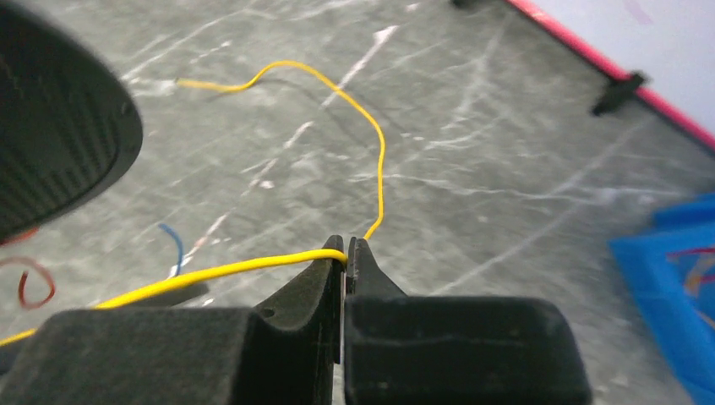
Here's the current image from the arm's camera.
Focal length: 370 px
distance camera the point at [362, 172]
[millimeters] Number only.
302
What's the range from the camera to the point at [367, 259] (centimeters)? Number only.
11.5
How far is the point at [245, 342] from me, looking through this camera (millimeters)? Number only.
33
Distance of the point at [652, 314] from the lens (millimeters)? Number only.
259
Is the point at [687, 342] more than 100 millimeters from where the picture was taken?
Yep
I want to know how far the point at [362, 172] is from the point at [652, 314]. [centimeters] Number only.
23.8
